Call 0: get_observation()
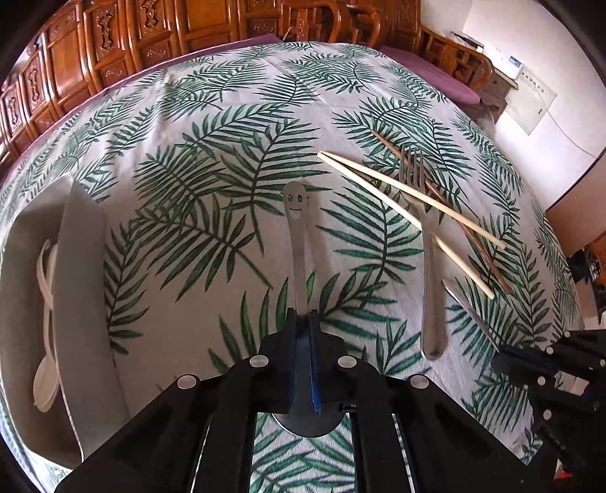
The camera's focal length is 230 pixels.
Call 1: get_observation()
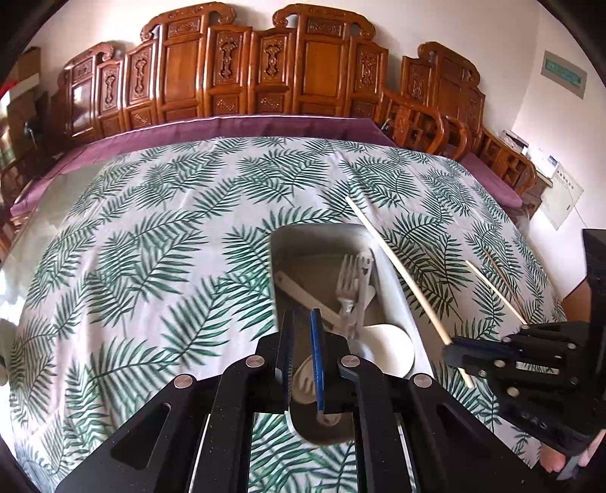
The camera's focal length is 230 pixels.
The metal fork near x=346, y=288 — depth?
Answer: Somewhere near 253 mm.
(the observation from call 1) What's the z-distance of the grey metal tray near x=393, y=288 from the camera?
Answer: Looks like 219 mm.
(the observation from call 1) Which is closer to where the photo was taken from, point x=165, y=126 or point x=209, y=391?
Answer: point x=209, y=391
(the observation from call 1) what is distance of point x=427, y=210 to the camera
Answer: It's roughly 397 mm from the lens.
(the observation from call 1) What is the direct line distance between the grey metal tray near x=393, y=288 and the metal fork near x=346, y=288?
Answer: Close to 55 mm.
